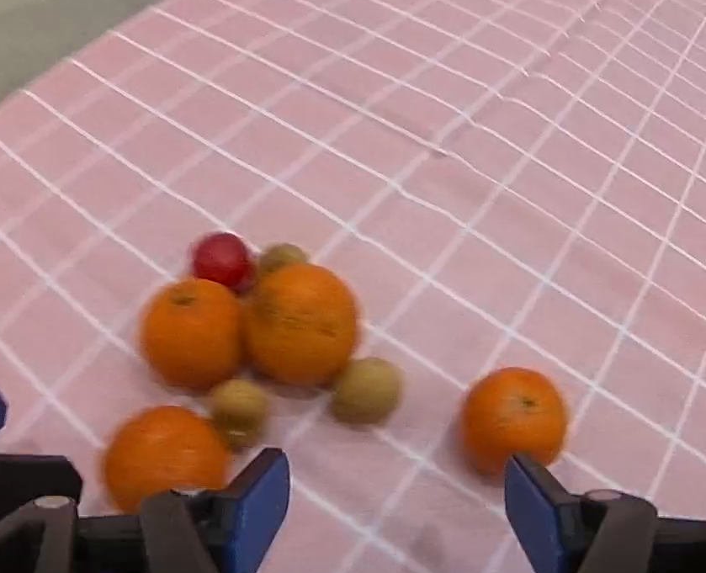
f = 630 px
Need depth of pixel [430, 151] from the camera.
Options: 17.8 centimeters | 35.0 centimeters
35.0 centimeters
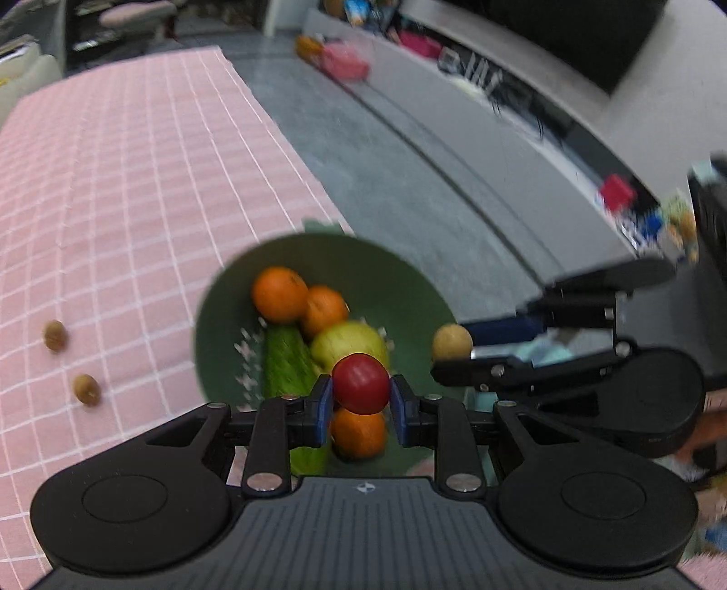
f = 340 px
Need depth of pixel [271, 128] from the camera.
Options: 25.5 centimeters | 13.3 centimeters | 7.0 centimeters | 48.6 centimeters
48.6 centimeters
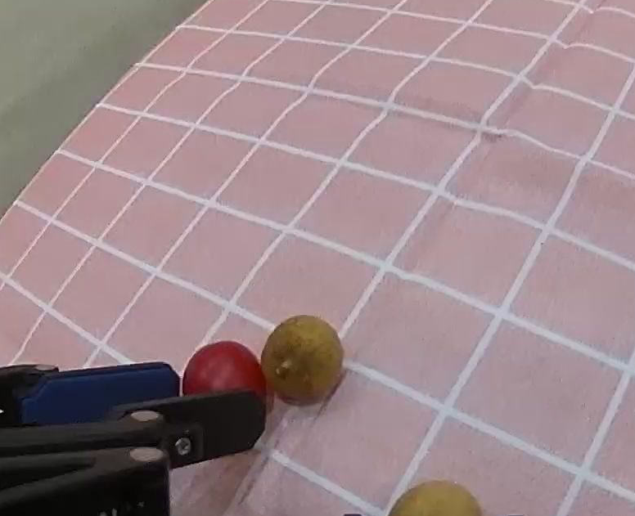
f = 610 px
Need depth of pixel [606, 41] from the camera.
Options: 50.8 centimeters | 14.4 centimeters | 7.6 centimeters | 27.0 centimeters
27.0 centimeters
